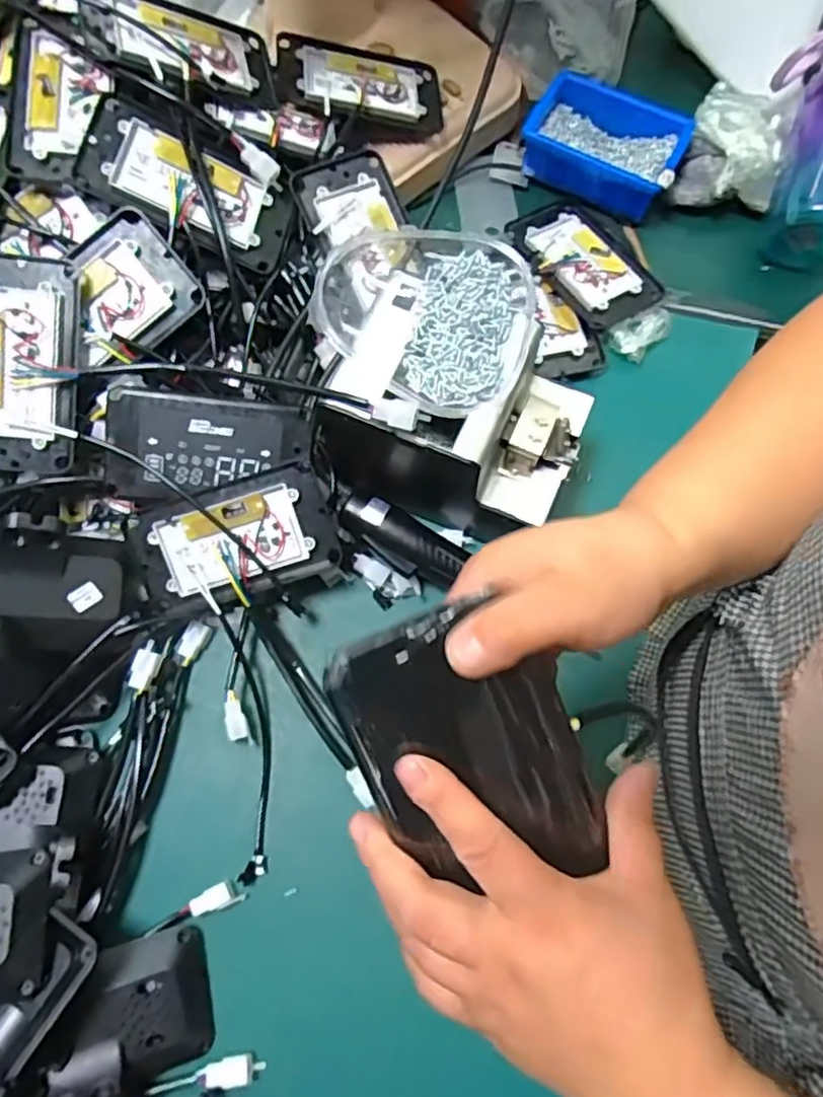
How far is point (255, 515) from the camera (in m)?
0.515
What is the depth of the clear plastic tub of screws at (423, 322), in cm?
47.0
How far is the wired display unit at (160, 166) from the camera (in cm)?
53.3
